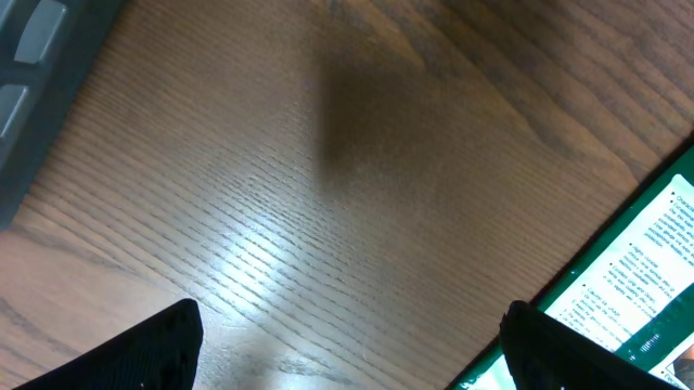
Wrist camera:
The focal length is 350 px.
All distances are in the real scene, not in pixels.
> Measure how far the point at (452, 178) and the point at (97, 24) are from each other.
7.6 inches
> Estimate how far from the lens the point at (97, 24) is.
6.5 inches
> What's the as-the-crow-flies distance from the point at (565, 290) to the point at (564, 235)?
1.2 inches
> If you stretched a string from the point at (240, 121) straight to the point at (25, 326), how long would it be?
7.0 inches
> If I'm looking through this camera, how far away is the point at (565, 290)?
7.8 inches
